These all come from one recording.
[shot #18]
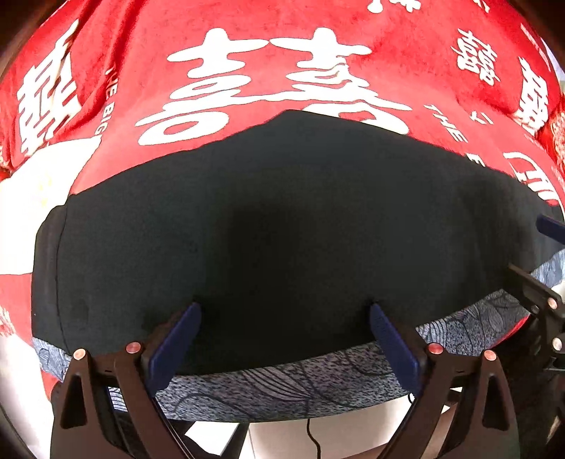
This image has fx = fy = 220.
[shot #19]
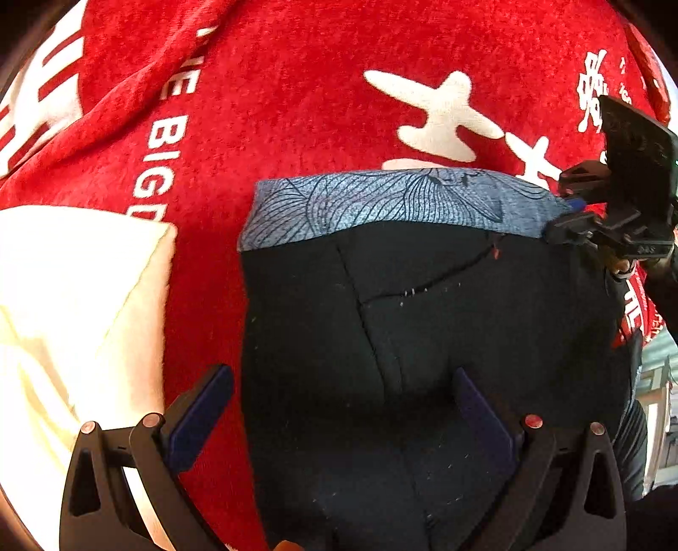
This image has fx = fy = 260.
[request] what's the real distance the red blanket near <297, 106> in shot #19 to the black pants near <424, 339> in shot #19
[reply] 203 mm
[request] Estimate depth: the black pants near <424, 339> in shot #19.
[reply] 118 mm
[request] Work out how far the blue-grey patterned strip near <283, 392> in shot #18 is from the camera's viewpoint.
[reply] 96 mm
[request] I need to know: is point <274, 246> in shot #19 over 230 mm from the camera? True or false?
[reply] false
